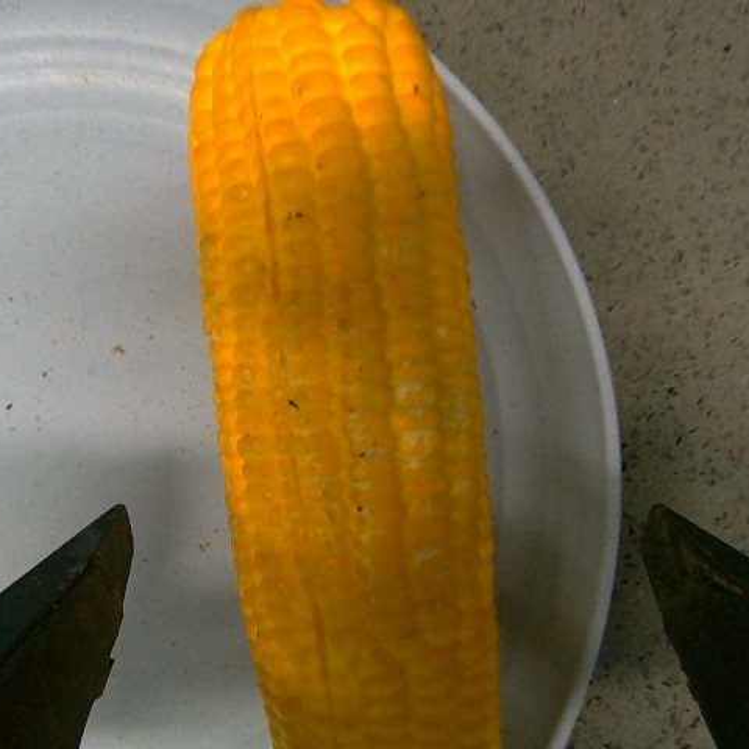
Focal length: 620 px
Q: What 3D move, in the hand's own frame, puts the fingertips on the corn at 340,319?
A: left 0.006 meters, up 0.032 meters, forward 0.007 meters
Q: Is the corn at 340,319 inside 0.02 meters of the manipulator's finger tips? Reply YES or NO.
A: NO
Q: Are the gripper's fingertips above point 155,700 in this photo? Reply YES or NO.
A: YES
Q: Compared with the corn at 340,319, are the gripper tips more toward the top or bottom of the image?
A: bottom
